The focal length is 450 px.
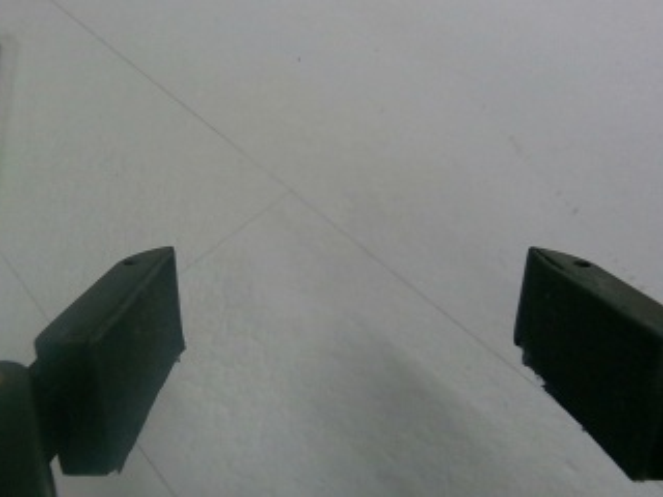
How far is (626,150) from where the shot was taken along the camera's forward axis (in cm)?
19.8

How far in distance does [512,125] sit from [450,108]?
28 mm

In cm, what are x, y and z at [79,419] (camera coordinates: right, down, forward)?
(-3.8, 2.6, 6.5)

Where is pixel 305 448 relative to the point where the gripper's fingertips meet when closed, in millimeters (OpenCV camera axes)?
(-10, 49, 12)

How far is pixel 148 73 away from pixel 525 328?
0.643ft

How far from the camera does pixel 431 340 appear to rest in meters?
0.144

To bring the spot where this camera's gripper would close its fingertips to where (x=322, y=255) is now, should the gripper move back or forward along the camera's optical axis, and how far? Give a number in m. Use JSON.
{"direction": "forward", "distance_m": 0.046}

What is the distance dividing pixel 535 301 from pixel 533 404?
61 mm

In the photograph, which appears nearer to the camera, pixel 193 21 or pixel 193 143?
pixel 193 143

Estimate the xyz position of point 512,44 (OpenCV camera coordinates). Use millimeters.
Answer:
(93, -105, 236)

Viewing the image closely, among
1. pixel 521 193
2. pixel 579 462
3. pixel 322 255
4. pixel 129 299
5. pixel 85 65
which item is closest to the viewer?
pixel 129 299

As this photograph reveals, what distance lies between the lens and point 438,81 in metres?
0.215

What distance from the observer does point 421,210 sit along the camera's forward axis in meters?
0.172

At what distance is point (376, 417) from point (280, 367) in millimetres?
31

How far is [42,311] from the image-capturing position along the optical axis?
14.0cm

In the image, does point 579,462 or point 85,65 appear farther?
point 85,65

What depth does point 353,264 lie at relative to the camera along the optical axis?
6.19 inches

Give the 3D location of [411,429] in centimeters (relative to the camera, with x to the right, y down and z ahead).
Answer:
(2.3, 5.2, 12.9)

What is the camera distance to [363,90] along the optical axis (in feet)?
0.684

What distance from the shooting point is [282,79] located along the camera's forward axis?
209mm

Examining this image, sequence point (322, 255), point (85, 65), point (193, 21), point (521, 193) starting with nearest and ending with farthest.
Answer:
point (322, 255) → point (521, 193) → point (85, 65) → point (193, 21)

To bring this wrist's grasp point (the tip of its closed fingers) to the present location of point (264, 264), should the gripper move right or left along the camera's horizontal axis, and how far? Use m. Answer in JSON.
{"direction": "left", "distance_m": 0.026}

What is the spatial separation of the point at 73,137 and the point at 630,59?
0.887ft

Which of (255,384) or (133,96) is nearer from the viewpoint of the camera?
(255,384)

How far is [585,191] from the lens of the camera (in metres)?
0.183

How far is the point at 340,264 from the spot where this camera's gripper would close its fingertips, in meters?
0.044

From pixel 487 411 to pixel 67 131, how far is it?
191 mm
